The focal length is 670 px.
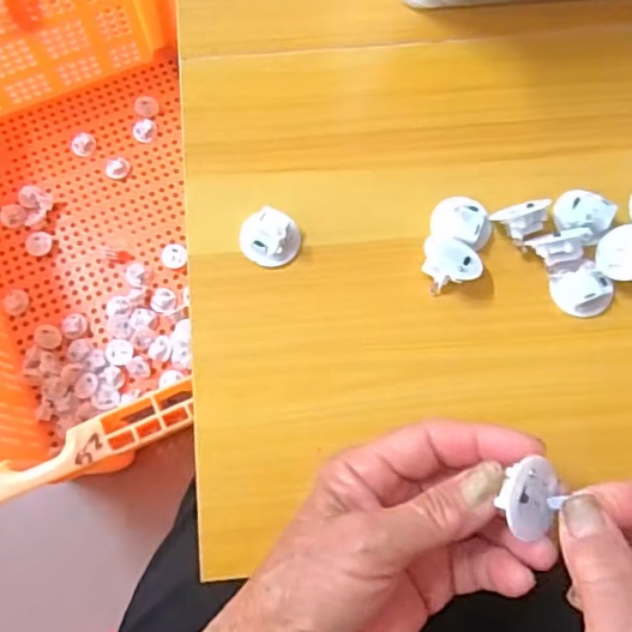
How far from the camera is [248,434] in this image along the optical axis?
0.347 metres

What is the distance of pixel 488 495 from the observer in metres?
0.273

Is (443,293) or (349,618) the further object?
(443,293)

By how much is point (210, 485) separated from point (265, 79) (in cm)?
22.9

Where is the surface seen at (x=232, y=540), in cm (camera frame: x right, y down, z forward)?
(-4.2, 11.1, 33.8)

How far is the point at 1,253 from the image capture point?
0.876 metres

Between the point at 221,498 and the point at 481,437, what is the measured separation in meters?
0.135

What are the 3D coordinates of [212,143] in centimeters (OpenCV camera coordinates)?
(-5.9, -9.9, 37.8)

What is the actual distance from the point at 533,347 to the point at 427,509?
0.135m

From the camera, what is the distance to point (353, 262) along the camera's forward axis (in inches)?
14.84

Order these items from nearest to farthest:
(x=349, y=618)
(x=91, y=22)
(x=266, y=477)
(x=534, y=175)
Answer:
1. (x=349, y=618)
2. (x=266, y=477)
3. (x=534, y=175)
4. (x=91, y=22)

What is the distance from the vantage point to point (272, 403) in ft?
1.155

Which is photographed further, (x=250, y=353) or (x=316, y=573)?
(x=250, y=353)

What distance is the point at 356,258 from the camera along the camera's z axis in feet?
1.241

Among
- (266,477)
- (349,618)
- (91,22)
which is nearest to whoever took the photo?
(349,618)

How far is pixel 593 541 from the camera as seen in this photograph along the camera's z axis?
0.827ft

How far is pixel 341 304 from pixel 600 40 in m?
0.240

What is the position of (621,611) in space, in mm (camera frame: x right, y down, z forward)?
(104, 100, 238)

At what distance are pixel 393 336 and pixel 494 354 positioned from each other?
5.5 cm

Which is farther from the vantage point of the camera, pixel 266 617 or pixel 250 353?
pixel 250 353

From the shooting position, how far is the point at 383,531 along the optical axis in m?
0.265

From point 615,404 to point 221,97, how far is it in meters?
0.274

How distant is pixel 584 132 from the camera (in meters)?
0.410
